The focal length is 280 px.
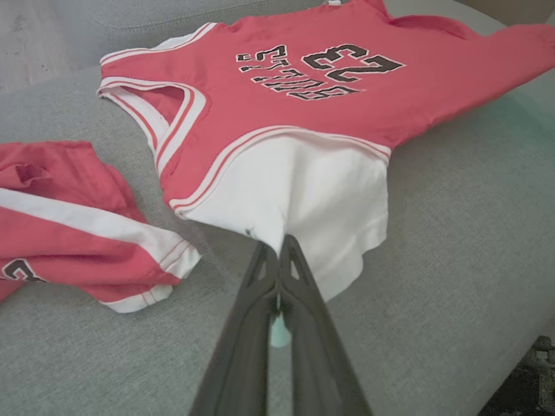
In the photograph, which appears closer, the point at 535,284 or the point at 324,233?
the point at 324,233

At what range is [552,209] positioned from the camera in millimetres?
274

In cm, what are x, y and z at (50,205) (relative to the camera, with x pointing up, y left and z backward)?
(0.2, 13.5, -16.5)

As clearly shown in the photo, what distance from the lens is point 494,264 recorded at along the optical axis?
0.231 m

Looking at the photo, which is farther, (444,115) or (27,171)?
(444,115)

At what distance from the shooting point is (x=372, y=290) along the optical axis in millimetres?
201

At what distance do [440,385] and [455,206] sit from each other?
147 millimetres

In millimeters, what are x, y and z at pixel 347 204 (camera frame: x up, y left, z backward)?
(1, -35, -141)

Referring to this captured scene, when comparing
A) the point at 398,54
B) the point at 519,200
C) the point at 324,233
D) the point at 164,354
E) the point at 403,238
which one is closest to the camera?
the point at 324,233

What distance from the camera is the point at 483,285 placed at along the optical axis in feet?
0.725

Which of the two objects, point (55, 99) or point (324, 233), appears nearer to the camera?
point (324, 233)

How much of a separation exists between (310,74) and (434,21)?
21.4 centimetres

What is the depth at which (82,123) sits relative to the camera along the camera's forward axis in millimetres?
259

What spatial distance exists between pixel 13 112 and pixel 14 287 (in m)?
0.207

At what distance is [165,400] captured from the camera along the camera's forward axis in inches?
6.07

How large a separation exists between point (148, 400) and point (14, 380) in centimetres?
8.0

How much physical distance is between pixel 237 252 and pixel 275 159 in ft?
0.298

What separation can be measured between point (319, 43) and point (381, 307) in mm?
322

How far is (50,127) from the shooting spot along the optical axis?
257mm

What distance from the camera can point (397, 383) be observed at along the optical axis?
177 mm

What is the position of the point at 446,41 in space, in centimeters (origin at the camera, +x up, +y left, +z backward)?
(20.3, -20.6, -34.4)

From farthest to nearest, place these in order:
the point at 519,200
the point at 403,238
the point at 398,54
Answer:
the point at 398,54 → the point at 519,200 → the point at 403,238

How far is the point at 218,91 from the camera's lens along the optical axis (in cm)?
27.7
